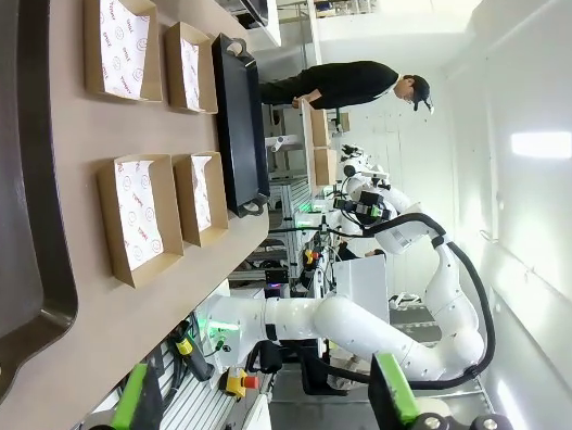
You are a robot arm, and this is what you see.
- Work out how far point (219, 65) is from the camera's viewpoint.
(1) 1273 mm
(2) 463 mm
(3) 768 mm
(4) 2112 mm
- (3)
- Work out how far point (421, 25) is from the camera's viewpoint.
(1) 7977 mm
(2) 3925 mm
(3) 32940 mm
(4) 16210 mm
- (2)
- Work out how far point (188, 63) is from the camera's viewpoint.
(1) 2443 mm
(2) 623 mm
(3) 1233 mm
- (2)
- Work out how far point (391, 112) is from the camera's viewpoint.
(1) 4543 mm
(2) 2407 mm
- (1)
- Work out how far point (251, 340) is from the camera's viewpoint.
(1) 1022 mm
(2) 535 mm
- (1)
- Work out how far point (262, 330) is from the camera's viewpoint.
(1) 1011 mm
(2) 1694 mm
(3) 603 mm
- (1)
